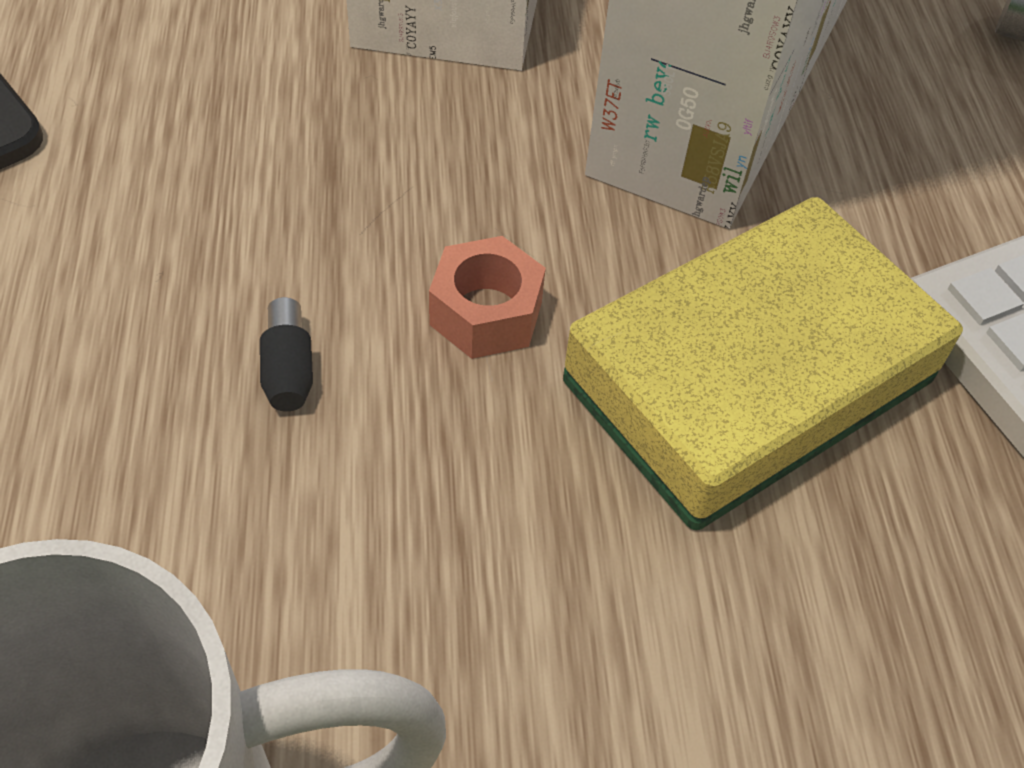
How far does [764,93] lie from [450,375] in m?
0.126

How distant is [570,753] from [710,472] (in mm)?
80

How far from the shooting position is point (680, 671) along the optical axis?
30.1cm

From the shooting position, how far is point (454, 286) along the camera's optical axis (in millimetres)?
350

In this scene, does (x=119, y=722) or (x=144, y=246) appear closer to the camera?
(x=119, y=722)

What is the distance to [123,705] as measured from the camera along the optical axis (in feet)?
0.868

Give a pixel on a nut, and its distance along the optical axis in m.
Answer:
(486,273), 0.366 m

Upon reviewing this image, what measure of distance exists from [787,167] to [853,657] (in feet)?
0.601

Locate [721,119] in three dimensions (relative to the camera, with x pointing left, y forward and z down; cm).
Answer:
(-6.5, 35.9, -8.2)

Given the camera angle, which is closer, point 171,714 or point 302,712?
point 302,712

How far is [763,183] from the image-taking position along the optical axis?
40.6 centimetres

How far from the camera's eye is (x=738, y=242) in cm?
35.2

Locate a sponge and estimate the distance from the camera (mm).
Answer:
(755, 358), 326 mm

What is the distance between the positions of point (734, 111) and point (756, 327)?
7.1cm

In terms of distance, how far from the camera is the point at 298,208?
15.30 inches

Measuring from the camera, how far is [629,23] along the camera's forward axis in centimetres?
34.8

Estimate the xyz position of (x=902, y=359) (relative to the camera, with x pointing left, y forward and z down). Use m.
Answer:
(-0.111, 0.329, -0.007)

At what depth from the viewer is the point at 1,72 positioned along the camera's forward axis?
0.420 m

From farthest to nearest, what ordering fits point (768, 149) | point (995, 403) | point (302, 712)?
point (768, 149)
point (995, 403)
point (302, 712)
